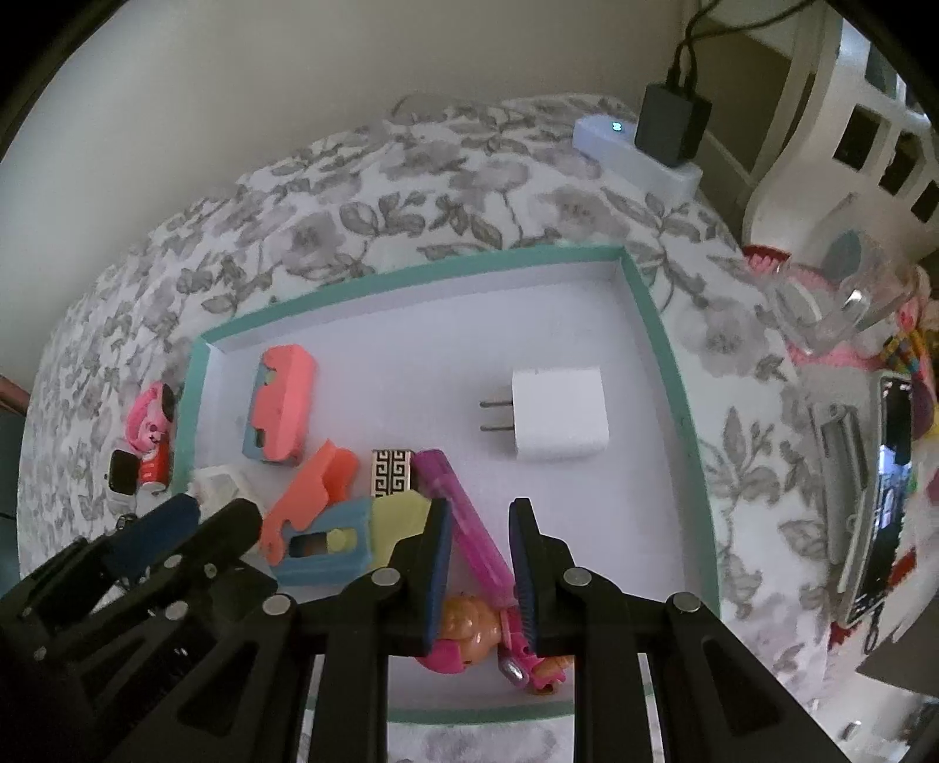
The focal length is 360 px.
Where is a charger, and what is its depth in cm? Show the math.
Position in the image: (558, 406)
Edge pixels: (542, 369), (546, 460)
Size in the image = √((546 − 542)² + (460 − 369)²) = 91 px
Real size ≈ 4.1 cm
Distance from the camera = focal length × real size ÷ size in the image = 360 × 4.1 ÷ 91 = 16.2 cm
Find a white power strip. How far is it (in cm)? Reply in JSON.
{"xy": [608, 138], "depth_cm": 22.5}
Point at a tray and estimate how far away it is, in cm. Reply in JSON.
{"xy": [409, 348], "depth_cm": 20.6}
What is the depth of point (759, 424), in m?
0.170
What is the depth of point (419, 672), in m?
0.151
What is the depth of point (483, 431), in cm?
18.7
